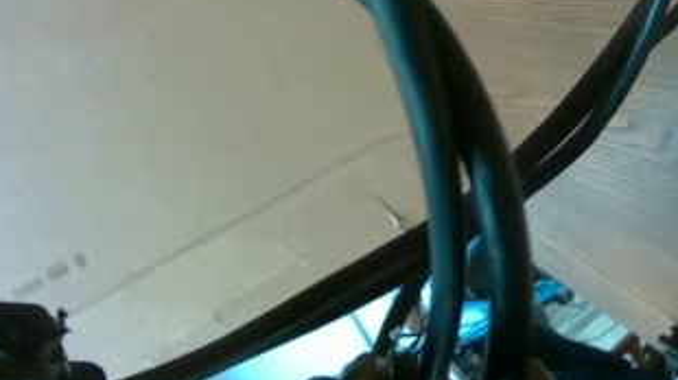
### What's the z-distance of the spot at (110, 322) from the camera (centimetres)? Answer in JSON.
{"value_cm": 83.7}

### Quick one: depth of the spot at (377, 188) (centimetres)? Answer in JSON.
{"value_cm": 91.1}

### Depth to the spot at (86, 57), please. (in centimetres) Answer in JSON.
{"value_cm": 79.5}

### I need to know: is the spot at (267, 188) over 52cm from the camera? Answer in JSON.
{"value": true}

